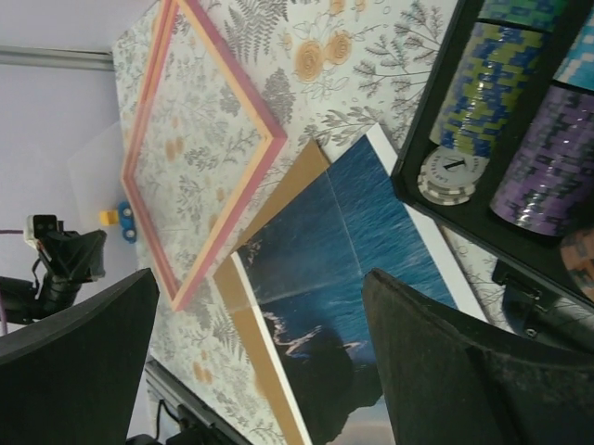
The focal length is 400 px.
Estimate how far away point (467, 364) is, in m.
0.07
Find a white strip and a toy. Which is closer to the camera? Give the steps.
White strip: pixel (233, 257), depth ≈ 56.6 cm
Toy: pixel (113, 217), depth ≈ 90.0 cm
Comparison: 56.6 < 90.0
Answer: white strip
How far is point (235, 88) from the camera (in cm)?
47.4
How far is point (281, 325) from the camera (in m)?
0.50
